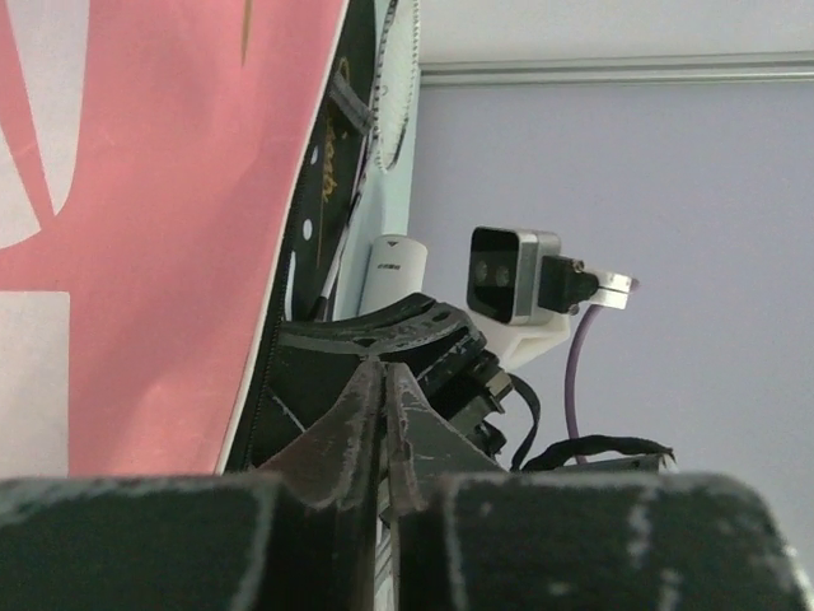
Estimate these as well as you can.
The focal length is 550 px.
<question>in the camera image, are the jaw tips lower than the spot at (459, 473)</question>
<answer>no</answer>
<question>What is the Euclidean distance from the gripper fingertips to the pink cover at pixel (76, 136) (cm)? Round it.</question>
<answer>11 cm</answer>
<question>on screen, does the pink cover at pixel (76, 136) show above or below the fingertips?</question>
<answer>above</answer>
